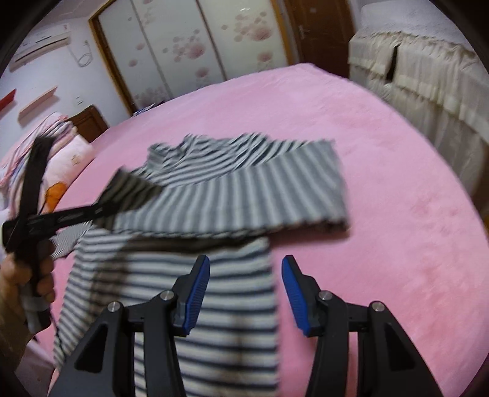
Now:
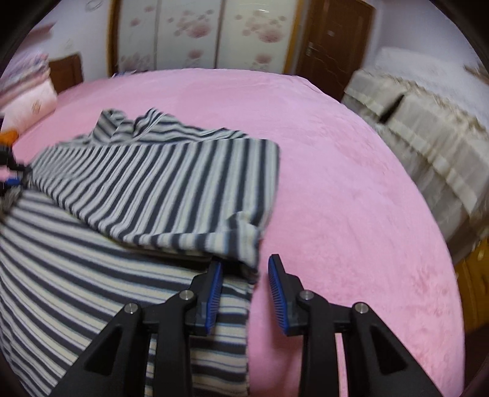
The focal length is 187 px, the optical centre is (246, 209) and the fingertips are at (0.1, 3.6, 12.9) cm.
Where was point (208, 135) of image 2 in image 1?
[234, 142]
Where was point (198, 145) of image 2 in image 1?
[230, 151]
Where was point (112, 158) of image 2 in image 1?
[170, 177]
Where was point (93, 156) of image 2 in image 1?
[154, 179]
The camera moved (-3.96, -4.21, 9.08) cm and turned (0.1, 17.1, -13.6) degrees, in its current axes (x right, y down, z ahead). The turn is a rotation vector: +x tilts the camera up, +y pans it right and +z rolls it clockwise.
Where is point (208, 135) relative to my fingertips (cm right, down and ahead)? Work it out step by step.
In image 1: (234, 142)
Lens distortion: too large to triangulate
Depth by eye ~ 24.8 cm
Right of the camera ~ -5.3 cm
Down from the camera ~ -10.6 cm
From the fingertips = (right, down, depth) - fingertips = (-5.3, -10.6, 24.8) - (0.1, 3.6, 12.9) = (-5.4, -14.2, 11.9) cm
Between the fingers? no
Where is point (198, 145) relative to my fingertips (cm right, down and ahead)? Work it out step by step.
In image 1: (230, 151)
Lens distortion: too large to triangulate
Depth by eye ~ 22.2 cm
Right of the camera ~ -6.0 cm
Down from the camera ~ -8.1 cm
From the fingertips = (right, down, depth) - fingertips = (-6.0, -8.1, 22.2) - (0.1, 3.6, 12.9) = (-6.1, -11.7, 9.3) cm
Between the fingers? no
